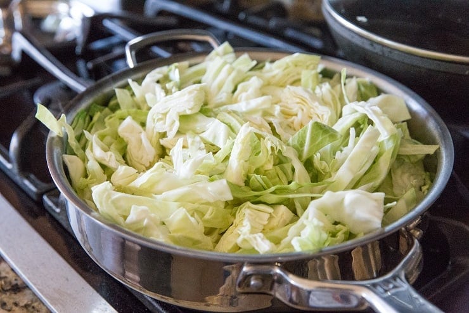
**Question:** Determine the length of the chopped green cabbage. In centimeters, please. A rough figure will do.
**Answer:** 28 centimeters.

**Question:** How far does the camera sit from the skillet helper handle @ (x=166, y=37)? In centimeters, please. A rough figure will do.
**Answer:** 78 centimeters.

